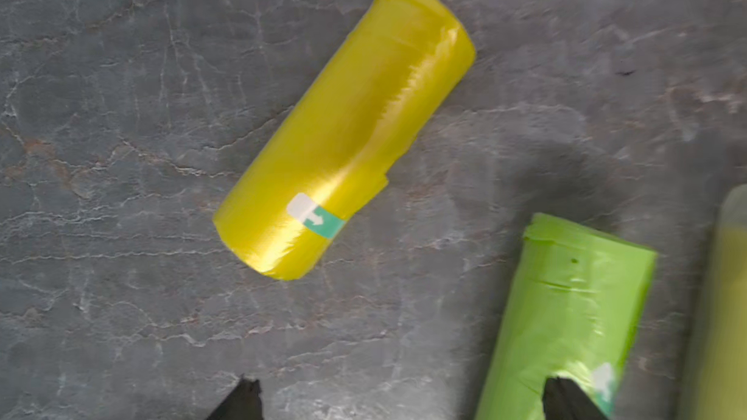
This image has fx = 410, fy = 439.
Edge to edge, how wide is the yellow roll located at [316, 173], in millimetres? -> 46mm
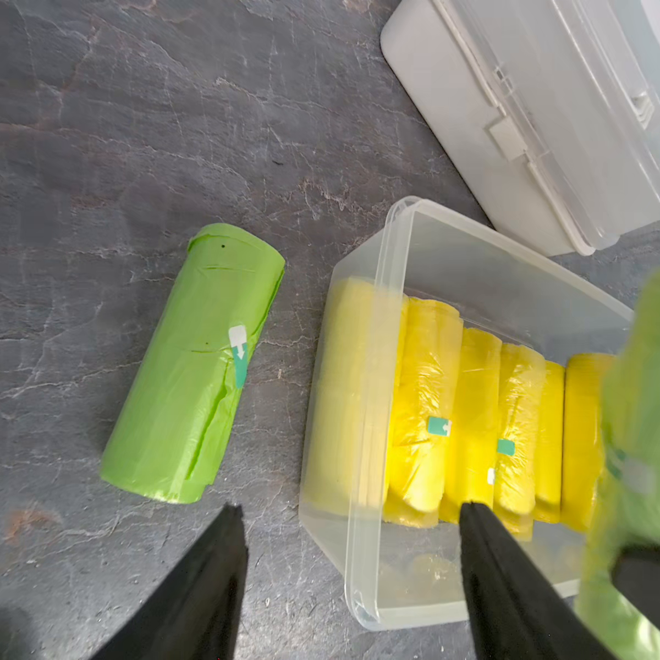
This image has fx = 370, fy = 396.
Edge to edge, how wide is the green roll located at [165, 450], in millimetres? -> 47mm
